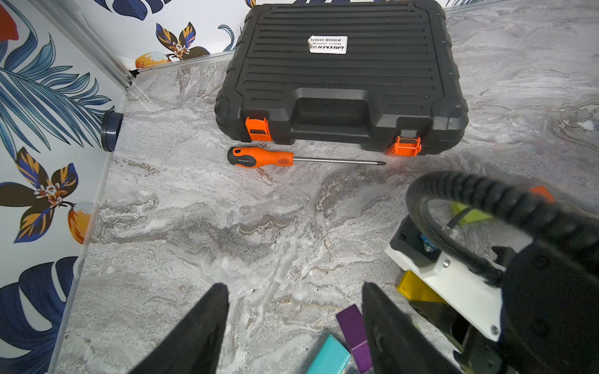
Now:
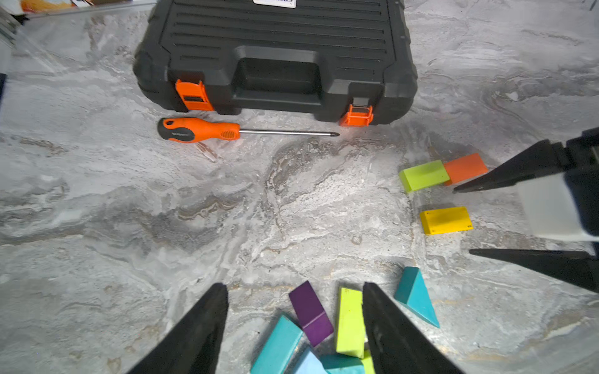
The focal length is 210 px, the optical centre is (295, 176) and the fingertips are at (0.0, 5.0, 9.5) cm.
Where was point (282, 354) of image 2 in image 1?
[329, 373]
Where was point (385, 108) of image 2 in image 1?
[433, 139]
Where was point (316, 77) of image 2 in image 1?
[364, 112]
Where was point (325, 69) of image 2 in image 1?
[373, 106]
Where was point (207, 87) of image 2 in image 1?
[270, 123]
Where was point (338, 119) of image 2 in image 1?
[385, 149]
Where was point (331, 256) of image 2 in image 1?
[379, 282]
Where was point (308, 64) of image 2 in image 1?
[358, 101]
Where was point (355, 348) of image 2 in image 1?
out of view
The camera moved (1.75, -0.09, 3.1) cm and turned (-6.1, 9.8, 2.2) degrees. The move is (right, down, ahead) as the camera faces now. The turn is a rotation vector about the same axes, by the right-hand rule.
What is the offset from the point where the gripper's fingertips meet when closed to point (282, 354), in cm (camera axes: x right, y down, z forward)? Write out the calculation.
Match in image 1: (329, 373)
Lens distortion: small
Without the rotation = (329, 373) rotated by (6.1, -9.8, -2.2) degrees = (298, 332)
Shift in y = 332 - 354 = -22 px
Pixels from centre = 332 - 176 = 156 px
Depth = (focal length * move down - pixels from centre * move ahead) / shift = (210 * (-0.09) - 156 * 3.1) / (-22) = (-18.9 - 483.6) / (-22) = -502.5 / (-22) = 22.8 cm
Right of the camera: about -1.4 cm
Down from the camera: about 18.1 cm
From the fingertips = (right, down, depth) - fingertips = (-1.4, 18.1, 22.8) - (0.0, 5.0, 9.5) = (-1.4, 13.1, 13.3) cm
Between the fingers? no
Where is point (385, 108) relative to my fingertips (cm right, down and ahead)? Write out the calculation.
Match in image 1: (433, 139)
Lens distortion: small
Without the rotation = (433, 139) rotated by (6.1, -9.8, -2.2) degrees = (387, 115)
Shift in y = 115 - 108 = 7 px, too small to triangulate
Depth: about 28.3 cm
Right of the camera: about 12.2 cm
Down from the camera: about -8.6 cm
From the fingertips = (right, down, depth) - fingertips = (12.2, -8.6, 28.3) - (0.0, 5.0, 9.5) = (12.2, -13.6, 18.8) cm
Between the fingers? no
